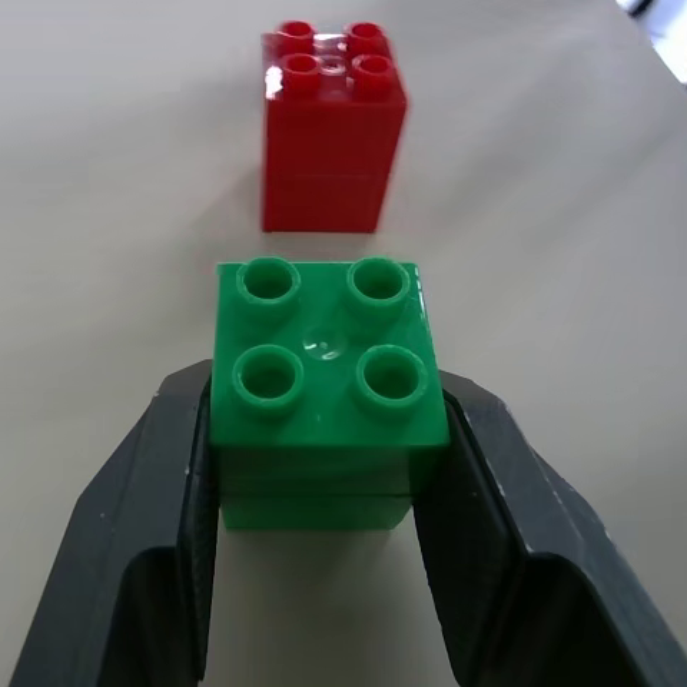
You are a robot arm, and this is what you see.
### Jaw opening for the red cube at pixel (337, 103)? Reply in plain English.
The real width of the red cube at pixel (337, 103) is roughly 0.031 metres.

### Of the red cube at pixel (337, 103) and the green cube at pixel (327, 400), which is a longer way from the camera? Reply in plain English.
Ranking the red cube at pixel (337, 103) and the green cube at pixel (327, 400) by depth, the farther comes out as the red cube.

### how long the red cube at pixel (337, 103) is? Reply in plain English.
The object referred to as the red cube at pixel (337, 103) is roughly 0.048 metres long.

